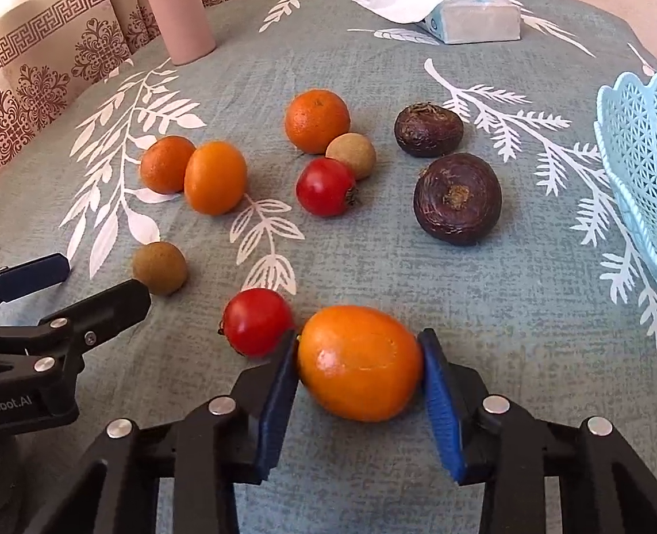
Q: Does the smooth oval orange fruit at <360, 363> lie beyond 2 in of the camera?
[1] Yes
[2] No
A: [1]
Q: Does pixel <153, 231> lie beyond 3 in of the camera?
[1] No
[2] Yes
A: [2]
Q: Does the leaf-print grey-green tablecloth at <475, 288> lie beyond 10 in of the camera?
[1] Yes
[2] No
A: [2]
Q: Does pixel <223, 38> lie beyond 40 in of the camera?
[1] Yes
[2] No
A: [2]
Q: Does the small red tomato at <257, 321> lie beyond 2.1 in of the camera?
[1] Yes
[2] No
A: [1]
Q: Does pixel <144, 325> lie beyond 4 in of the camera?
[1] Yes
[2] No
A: [1]
